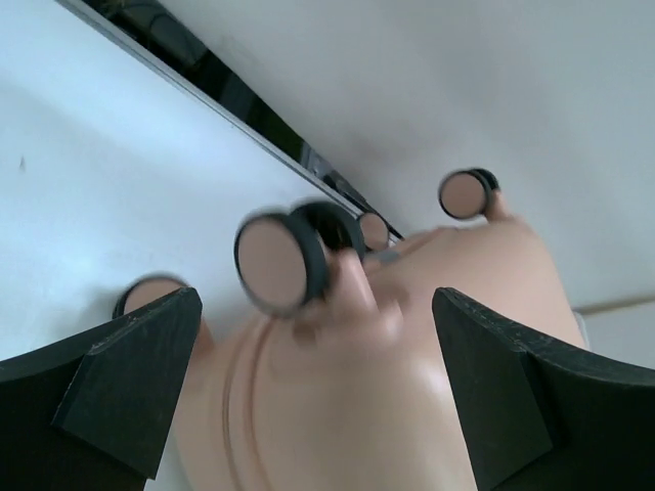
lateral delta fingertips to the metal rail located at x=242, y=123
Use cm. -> 10 cm to the left
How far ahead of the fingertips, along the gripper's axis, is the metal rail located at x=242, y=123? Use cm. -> roughly 33 cm
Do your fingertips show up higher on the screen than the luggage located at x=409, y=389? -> yes
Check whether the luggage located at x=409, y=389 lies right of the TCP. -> yes
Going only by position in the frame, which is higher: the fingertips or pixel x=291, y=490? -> the fingertips
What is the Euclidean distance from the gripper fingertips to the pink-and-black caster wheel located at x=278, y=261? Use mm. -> roughly 30 mm
